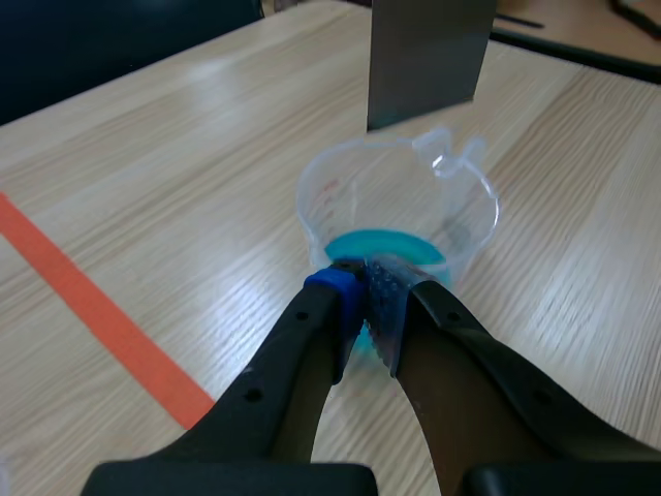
Who is nearer to the camera, the point at (436,338) or the point at (261,454)? Answer in JSON.

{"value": "point at (261,454)"}

Out of the point at (423,472) and the point at (370,303), which is closer in? Answer in JSON.

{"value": "point at (370,303)"}

Which one is deeper in the image, the point at (195,129) or the point at (634,404)? Answer in JSON.

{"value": "point at (195,129)"}

What is the depth value of the point at (54,133) (cm)? Answer in JSON.

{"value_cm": 37.8}

